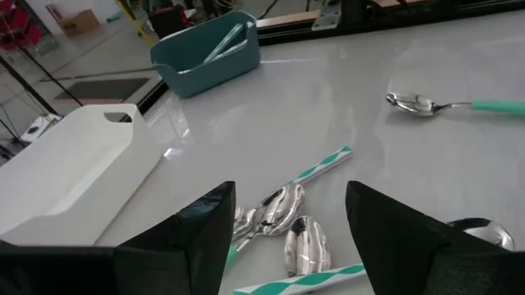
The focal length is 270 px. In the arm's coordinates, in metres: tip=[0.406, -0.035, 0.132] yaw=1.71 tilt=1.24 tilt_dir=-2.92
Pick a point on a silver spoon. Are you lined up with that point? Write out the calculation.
Silver spoon: pixel (413, 102)
Spot straight below the gripper: below the picture
Offset right in the picture ≈ 0.137 m
Offset up in the picture ≈ 0.194 m
Picture right, in the arm's axes = (cos(yaw), sin(yaw)) = (cos(1.71), sin(1.71)) = (-0.139, 0.990)
Picture up, in the arm's axes = (-sin(yaw), cos(yaw)) = (-0.990, -0.139)
Move = offset right × picture right + offset up × picture up = 0.137 × (-0.139, 0.990) + 0.194 × (-0.990, -0.139) = (-0.211, 0.109) m
Target = tip + move = (0.406, -0.035) + (-0.211, 0.109) = (0.195, 0.074) m
Length of the move = √((-0.211)² + 0.109²) = 0.237 m
Lined up (within 0.02 m)? 0.237 ≥ 0.02, so no
